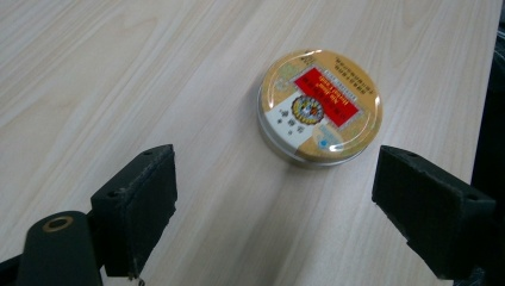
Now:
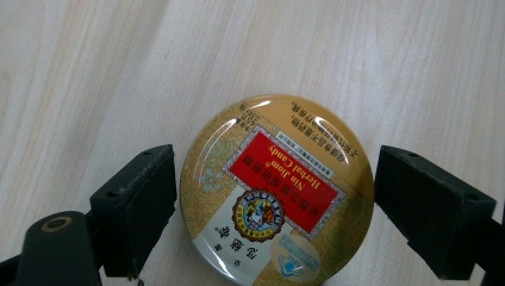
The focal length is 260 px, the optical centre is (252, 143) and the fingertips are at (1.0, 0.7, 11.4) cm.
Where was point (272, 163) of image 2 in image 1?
[320, 85]
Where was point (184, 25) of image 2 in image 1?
[269, 17]
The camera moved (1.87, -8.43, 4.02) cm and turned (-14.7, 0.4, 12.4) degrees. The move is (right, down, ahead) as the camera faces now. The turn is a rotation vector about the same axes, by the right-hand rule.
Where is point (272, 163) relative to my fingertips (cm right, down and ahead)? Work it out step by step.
Same point in image 1: (320, 85)
Lens distortion: small
Corrected for the turn = (320, 85) rotated by (14.7, -0.4, -12.4) degrees = (302, -6)
Disparity in y = -6 - 163 = -169 px
Pixels from centre = -6 - 143 = -149 px
Depth = (focal length × move down - pixels from centre × move ahead) / disparity = (260 × (-8.43) - (-149) × 4.02) / (-169) = (-2191.8 - (-598.98)) / (-169) = -1592.82 / (-169) = 9.4 cm
Right of the camera = (x - centre x) × depth / focal length = (272 - 252) × 9.4 / 260 = 0.7 cm
Down from the camera = (y - centre y) × depth / focal length = (163 - 143) × 9.4 / 260 = 0.7 cm
From the fingertips = (right, down, depth) - fingertips = (0.7, 0.7, 9.4) - (1.0, 0.7, 11.4) = (-0.3, 0.0, -2.0) cm
Between the fingers? yes
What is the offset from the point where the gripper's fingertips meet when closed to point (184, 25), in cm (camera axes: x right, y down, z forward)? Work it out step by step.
Same point in image 1: (269, 17)
Lens distortion: small
Corrected for the turn = (269, 17) rotated by (14.7, -0.4, -12.4) degrees = (230, -80)
Disparity in y = -80 - 25 = -105 px
Pixels from centre = -80 - 143 = -223 px
Depth = (focal length × move down - pixels from centre × move ahead) / disparity = (260 × (-8.43) - (-223) × 4.02) / (-105) = (-2191.8 - (-896.46)) / (-105) = -1295.34 / (-105) = 12.3 cm
Right of the camera = (x - centre x) × depth / focal length = (184 - 252) × 12.3 / 260 = -3.2 cm
Down from the camera = (y - centre y) × depth / focal length = (25 - 143) × 12.3 / 260 = -5.6 cm
From the fingertips = (right, down, depth) - fingertips = (-3.2, -5.6, 12.3) - (1.0, 0.7, 11.4) = (-4.2, -6.3, 0.9) cm
Between the fingers? no
